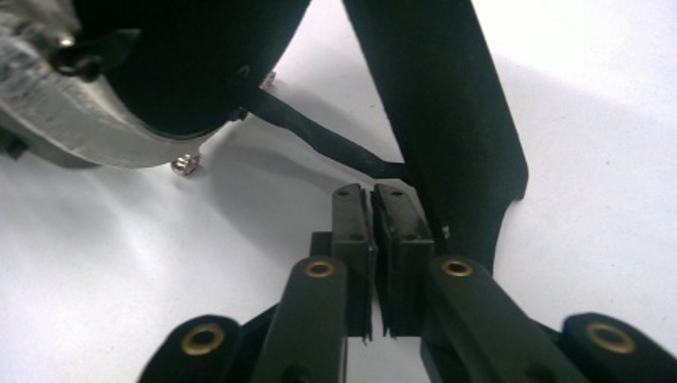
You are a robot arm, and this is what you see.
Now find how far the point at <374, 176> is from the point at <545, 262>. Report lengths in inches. Approx. 2.6 inches
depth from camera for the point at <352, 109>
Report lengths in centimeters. Approx. 16.5 centimeters
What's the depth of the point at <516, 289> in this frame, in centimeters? Approx. 11.6 centimeters
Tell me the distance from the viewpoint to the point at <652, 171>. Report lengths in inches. Approx. 5.5 inches
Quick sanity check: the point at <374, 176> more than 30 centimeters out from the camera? Nope
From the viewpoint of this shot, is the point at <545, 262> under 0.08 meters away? Nope
